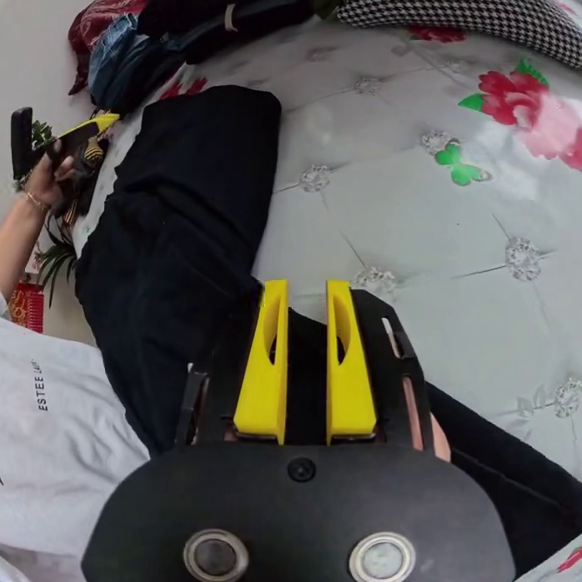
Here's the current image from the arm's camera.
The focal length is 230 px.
From where this photo was taken, how far away is point column 345, row 177 in centimeters? Just the number.
17.7
Which is nearer in depth, point column 107, row 182 or point column 385, row 278?
point column 385, row 278
Compute the depth of point column 372, row 267 in camera coordinates. In centimeters, please. Just the number.
15.9
In this picture, how far from the camera is point column 423, row 142 in centimeters? Just the number.
14.9
